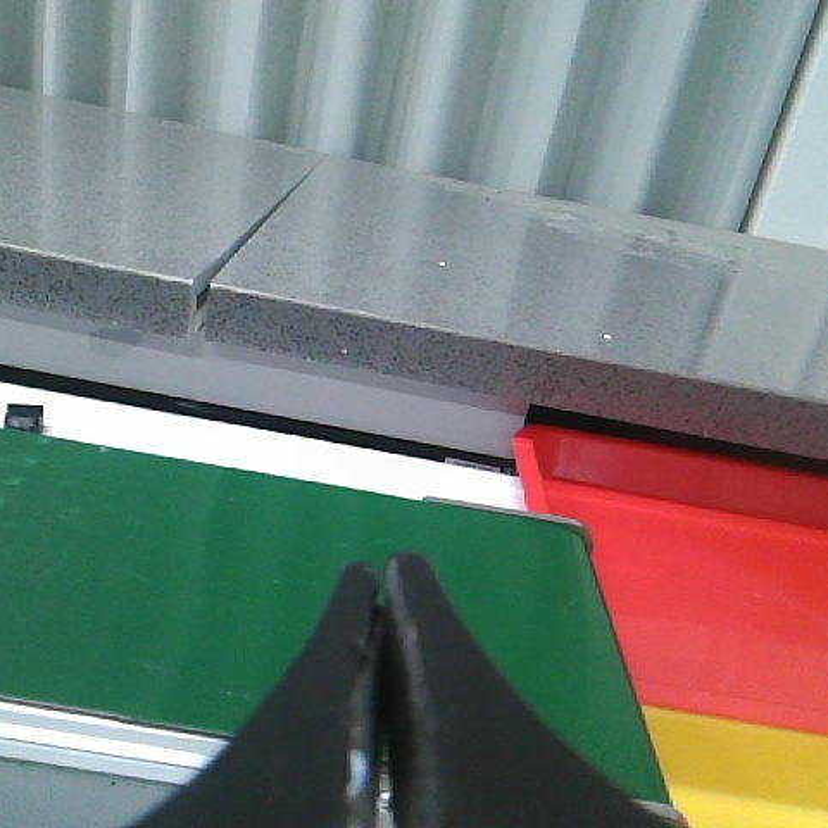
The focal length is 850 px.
<question>Compute the distance along the gripper's forward axis from the finger tips to the yellow tray at (739,775).
A: 0.090 metres
B: 0.025 metres
C: 0.173 metres
D: 0.047 metres</question>
<answer>C</answer>
<question>To aim the TCP right at the yellow tray at (739,775), is that up or down in the image?
A: up
B: down</question>
<answer>B</answer>
<question>If the gripper were to line up with the red tray at (770,590), would it shift left or right?
A: right
B: left</question>
<answer>A</answer>
<question>Test item: indicate whether the yellow tray at (739,775) is located left or right of the gripper.
A: left
B: right</question>
<answer>B</answer>
<question>How far must I push the gripper forward so the fingertips line up with the red tray at (770,590)?
A: 0.326 metres
B: 0.501 metres
C: 0.211 metres</question>
<answer>A</answer>
